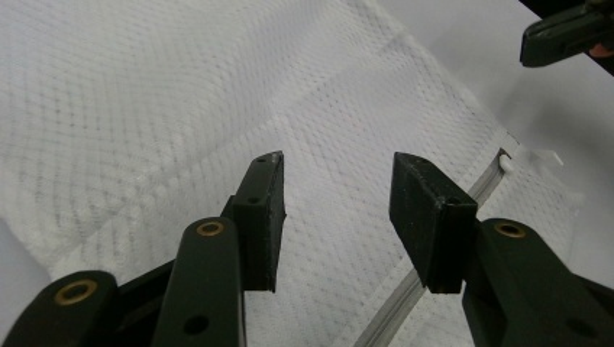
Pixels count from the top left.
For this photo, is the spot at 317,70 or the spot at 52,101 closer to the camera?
The spot at 52,101.
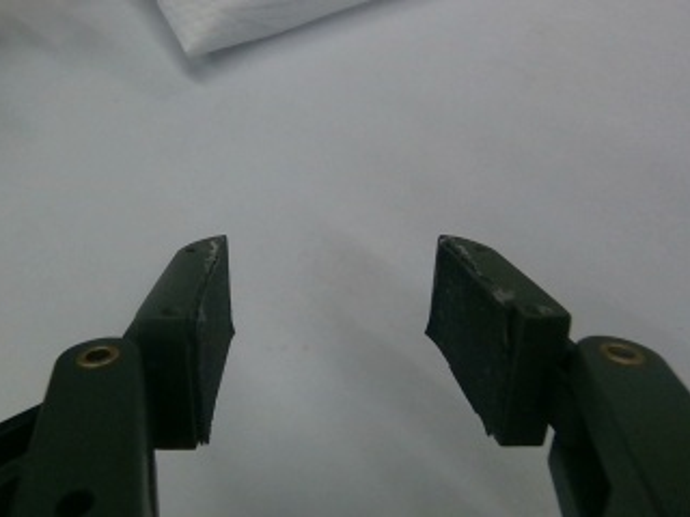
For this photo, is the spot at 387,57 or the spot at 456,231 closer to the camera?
The spot at 456,231.
